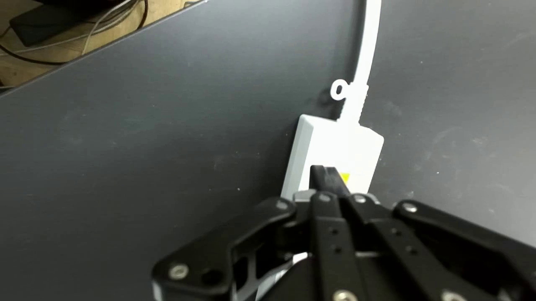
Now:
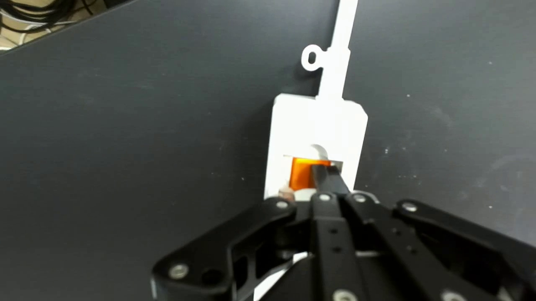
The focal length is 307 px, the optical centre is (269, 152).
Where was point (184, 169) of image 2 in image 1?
[182, 190]
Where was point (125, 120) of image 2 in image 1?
[119, 154]
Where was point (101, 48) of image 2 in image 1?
[86, 89]
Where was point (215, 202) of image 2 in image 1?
[215, 215]
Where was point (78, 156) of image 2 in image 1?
[71, 198]
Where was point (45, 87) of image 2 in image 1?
[28, 135]
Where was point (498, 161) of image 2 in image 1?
[438, 136]
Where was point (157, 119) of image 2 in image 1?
[151, 148]
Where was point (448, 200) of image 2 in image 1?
[407, 173]
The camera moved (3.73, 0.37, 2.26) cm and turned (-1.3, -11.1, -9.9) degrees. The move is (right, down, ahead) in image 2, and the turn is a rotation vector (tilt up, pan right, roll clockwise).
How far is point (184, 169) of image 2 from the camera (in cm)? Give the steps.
Same point in image 1: (182, 190)
Lens distortion: small
Without the rotation = (182, 190) rotated by (1.3, 11.1, 9.9) degrees = (239, 172)
Shift in x = 239 - 184 = 55 px
Pixels from centre = 239 - 269 = -30 px
Depth = (focal length * move right - pixels from centre * move ahead) / shift = (307 * 3.73 - (-30) * 2.26) / 55 = (1145.11 - (-67.8)) / 55 = 1212.91 / 55 = 22.1 cm
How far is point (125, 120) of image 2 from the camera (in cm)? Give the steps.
Same point in image 1: (119, 154)
Lens distortion: small
Without the rotation = (119, 154) rotated by (1.3, 11.1, 9.9) degrees = (189, 128)
Shift in x = 189 - 125 = 64 px
Pixels from centre = 189 - 269 = -80 px
Depth = (focal length * move right - pixels from centre * move ahead) / shift = (307 * 3.73 - (-80) * 2.26) / 64 = (1145.11 - (-180.8)) / 64 = 1325.91 / 64 = 20.7 cm
